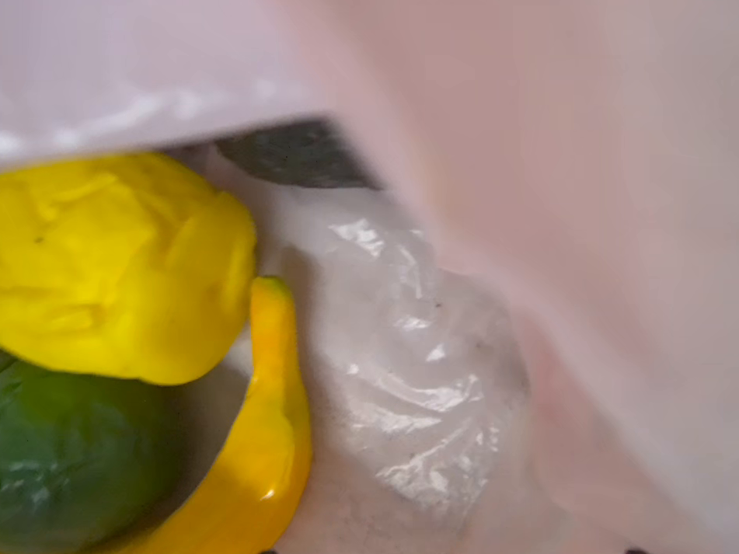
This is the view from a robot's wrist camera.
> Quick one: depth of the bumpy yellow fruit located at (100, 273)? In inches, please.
Approximately 5.6 in.
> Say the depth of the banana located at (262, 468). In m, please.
Approximately 0.155 m.
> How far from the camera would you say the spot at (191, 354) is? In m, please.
Approximately 0.155 m.
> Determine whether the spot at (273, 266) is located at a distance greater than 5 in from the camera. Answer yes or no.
Yes.
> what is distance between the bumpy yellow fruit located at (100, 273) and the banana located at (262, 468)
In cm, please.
Approximately 6.4 cm.
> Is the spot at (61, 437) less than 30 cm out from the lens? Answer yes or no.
Yes.
